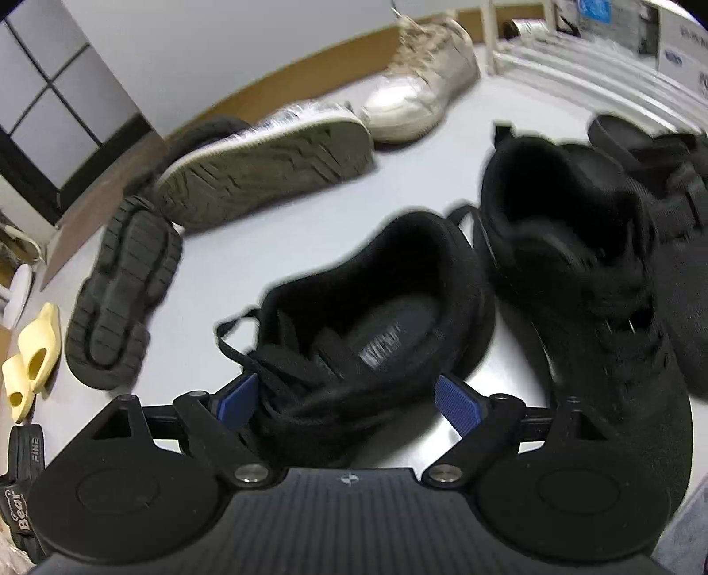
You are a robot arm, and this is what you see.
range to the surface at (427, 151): 14in
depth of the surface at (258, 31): 15in
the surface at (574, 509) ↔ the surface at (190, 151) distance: 20in
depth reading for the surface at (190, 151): 16in
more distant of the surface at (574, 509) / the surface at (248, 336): the surface at (248, 336)
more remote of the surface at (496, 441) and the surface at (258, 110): the surface at (258, 110)
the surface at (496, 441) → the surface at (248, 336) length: 11in
